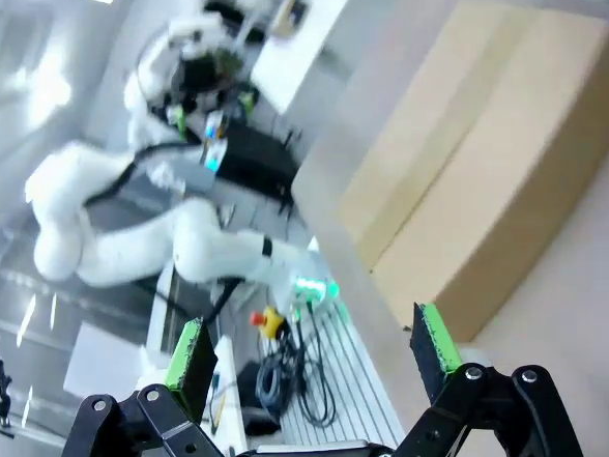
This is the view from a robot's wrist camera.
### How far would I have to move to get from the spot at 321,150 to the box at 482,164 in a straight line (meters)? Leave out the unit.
0.604

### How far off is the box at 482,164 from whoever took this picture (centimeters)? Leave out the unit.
33.6

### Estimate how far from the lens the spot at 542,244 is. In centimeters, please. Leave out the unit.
33.9

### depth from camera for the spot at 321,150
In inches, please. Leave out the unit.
35.9

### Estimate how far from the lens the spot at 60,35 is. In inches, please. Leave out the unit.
106.2

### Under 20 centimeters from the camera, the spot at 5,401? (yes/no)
No.

